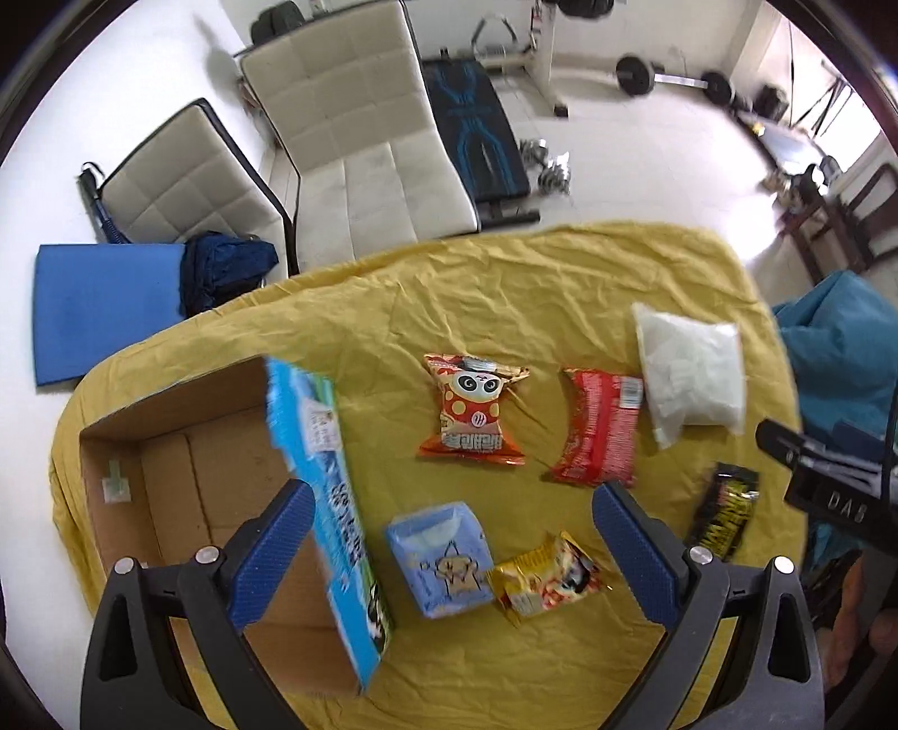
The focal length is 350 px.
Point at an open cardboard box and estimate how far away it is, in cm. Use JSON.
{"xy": [186, 494], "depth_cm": 29.3}
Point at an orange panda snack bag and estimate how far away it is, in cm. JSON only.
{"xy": [477, 410], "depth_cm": 24.9}
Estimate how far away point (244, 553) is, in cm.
7.2
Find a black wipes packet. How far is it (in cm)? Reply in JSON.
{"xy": [724, 511], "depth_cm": 22.7}
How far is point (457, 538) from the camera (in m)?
0.248
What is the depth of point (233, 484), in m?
0.291
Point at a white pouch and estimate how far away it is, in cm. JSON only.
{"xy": [691, 371], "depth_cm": 23.1}
